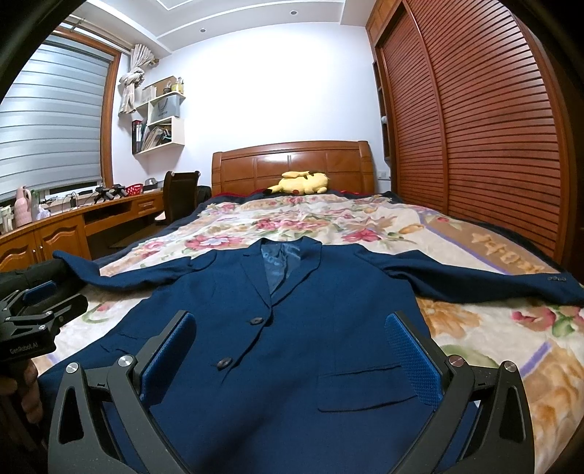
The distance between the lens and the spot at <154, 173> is 1938 mm.
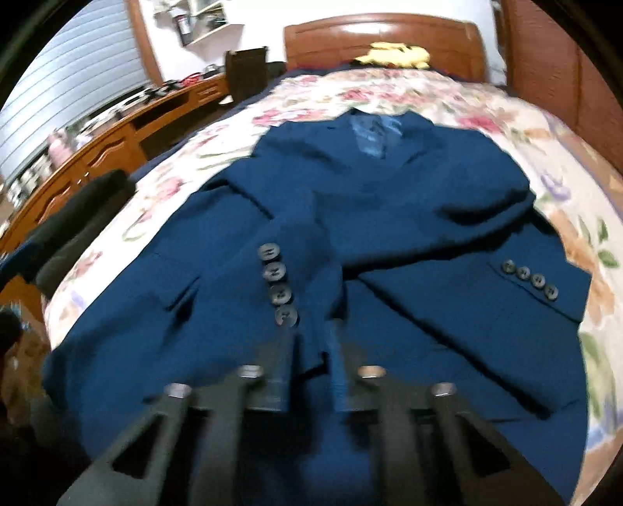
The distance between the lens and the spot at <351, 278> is 169 mm.
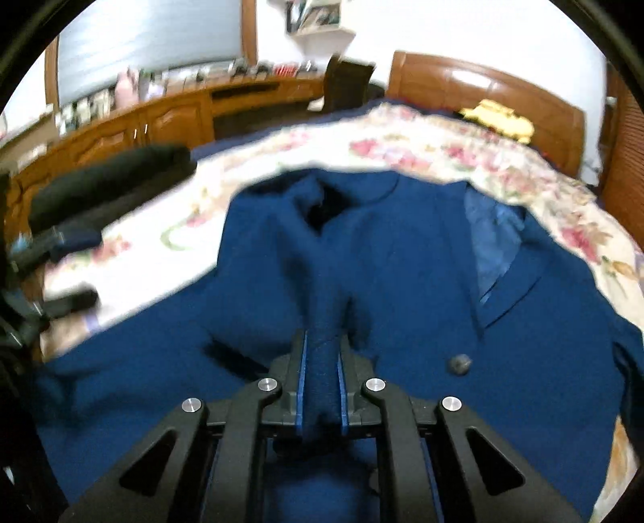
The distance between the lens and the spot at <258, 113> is 1284 mm.
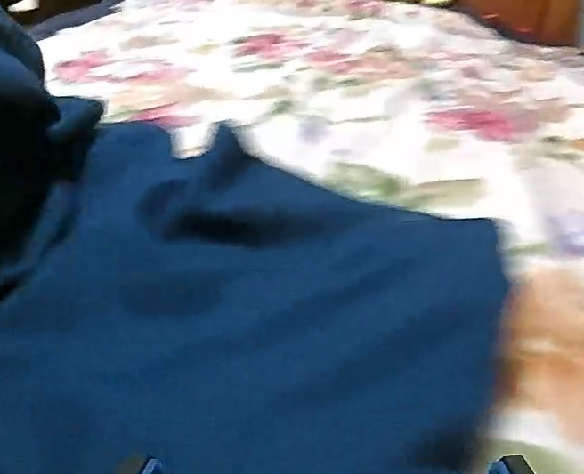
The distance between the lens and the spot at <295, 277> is 247 mm.
